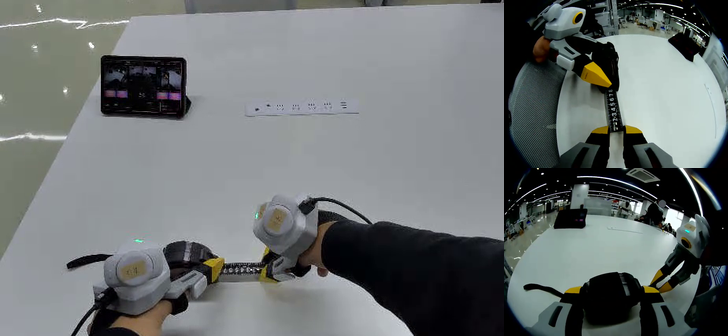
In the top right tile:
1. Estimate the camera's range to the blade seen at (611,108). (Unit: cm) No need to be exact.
12 cm
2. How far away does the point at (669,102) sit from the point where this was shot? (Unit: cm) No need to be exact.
14 cm
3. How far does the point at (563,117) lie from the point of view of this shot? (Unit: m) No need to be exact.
0.14 m
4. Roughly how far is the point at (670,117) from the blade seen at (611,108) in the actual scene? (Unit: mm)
129 mm
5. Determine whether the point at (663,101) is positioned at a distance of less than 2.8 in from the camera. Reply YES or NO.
NO
